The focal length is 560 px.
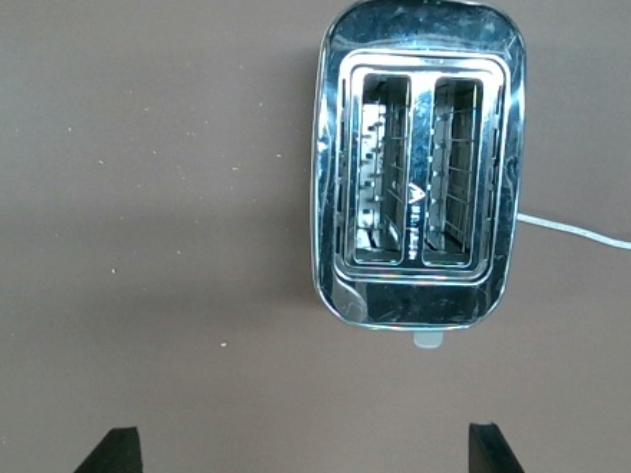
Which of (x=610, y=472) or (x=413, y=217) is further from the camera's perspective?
(x=610, y=472)

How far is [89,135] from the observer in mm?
587

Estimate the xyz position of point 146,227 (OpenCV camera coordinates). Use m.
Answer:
(-0.180, -0.010, 0.602)

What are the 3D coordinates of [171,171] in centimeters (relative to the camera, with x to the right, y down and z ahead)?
(-15.1, -6.9, 59.0)

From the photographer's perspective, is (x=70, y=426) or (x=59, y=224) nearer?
(x=59, y=224)

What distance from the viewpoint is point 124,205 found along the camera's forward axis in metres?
0.60

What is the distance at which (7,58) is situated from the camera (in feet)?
1.89

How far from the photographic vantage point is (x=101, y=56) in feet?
1.88

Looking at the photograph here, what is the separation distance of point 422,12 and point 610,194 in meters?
0.33

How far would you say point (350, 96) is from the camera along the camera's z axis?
0.40 meters

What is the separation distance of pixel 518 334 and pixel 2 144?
0.59 meters

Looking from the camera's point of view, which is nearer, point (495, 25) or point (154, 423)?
point (495, 25)

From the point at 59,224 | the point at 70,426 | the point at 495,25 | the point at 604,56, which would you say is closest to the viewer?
the point at 495,25

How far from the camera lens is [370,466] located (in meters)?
0.64

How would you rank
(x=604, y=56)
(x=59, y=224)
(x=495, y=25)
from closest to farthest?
(x=495, y=25) < (x=604, y=56) < (x=59, y=224)

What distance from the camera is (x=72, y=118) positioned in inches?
23.01

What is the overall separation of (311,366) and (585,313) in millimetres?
310

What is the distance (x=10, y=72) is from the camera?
1.897 feet

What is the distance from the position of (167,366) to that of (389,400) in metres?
0.25

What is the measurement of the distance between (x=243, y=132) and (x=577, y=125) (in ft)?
1.15

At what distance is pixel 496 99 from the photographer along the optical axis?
1.295 feet

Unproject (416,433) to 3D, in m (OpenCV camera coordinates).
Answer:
(0.116, 0.227, 0.633)

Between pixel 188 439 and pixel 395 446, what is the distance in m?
0.24
